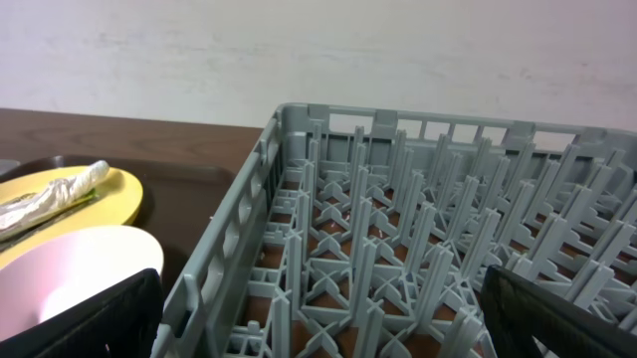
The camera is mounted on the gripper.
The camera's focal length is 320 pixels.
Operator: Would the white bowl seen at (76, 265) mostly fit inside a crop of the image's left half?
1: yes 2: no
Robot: 1
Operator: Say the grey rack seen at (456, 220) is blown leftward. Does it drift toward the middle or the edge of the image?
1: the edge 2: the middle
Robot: 2
